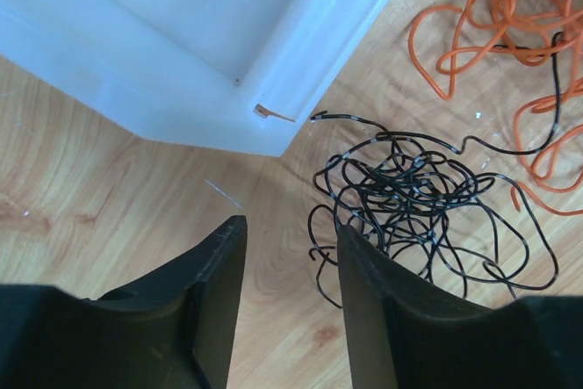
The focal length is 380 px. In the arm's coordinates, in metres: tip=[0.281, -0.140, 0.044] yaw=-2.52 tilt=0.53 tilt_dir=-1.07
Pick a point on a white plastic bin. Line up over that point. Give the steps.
White plastic bin: pixel (235, 38)
Going straight down, the gripper lands at: (287, 195)
Offset right in the image ≈ -0.021 m
Offset up in the image ≈ 0.070 m
Image right, in the arm's axes = (cos(yaw), sin(yaw)) = (cos(-2.52), sin(-2.52)) = (-0.813, -0.582)
Image up, in the arm's axes = (-sin(yaw), cos(yaw)) = (0.582, -0.813)
Move = offset right * image right + offset up * image up = -0.021 * (-0.813, -0.582) + 0.070 * (0.582, -0.813) = (0.058, -0.045) m
Target = tip + move = (0.281, -0.140) + (0.058, -0.045) = (0.339, -0.185) m
Distance to move = sqrt(0.058^2 + (-0.045)^2) = 0.073 m
Lined up before moving (within 0.02 m)? 0.073 >= 0.02, so no
